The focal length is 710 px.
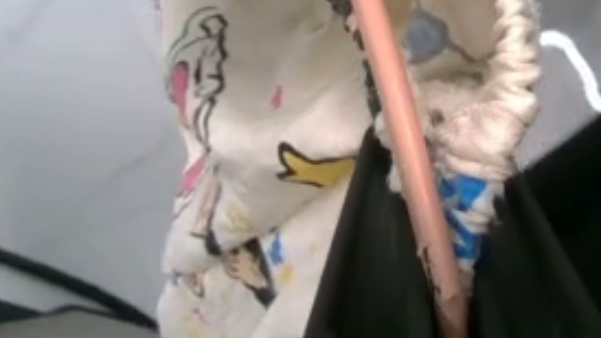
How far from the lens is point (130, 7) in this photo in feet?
4.567

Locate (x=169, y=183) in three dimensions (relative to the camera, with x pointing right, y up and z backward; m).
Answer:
(-0.219, -0.023, -1.238)

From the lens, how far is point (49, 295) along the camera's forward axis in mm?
1114

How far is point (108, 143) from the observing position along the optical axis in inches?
49.08

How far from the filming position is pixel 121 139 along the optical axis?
125.6cm

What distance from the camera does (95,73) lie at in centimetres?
130.7

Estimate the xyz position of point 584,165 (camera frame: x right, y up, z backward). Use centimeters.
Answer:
(29.6, 0.4, -71.2)

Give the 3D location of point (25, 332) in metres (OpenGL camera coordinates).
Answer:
(-0.312, -0.186, -0.846)

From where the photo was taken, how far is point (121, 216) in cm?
119.3

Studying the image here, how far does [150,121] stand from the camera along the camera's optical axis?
1.284 metres

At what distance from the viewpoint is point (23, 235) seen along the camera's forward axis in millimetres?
1150

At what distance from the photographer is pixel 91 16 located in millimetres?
1364
